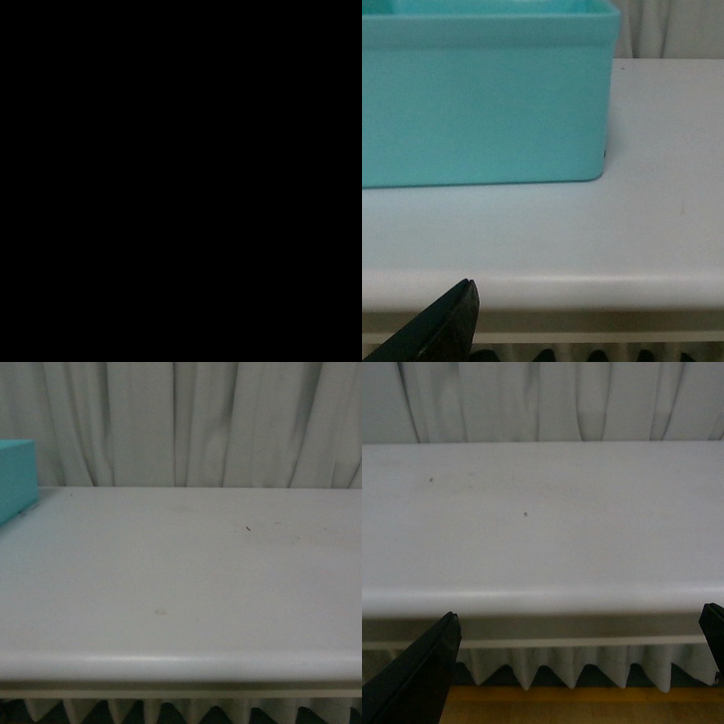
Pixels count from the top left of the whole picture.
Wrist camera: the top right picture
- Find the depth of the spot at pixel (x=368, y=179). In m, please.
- Roughly 0.302 m.
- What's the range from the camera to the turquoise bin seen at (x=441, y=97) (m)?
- Approximately 0.265 m.
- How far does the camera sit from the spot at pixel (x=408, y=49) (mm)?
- 250 mm, roughly.
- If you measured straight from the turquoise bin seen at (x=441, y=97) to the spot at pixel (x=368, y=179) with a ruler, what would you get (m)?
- Straight line: 0.087 m.
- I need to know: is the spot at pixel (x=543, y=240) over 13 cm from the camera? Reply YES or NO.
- YES
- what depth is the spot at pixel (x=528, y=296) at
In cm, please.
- I'd say 22.1 cm.
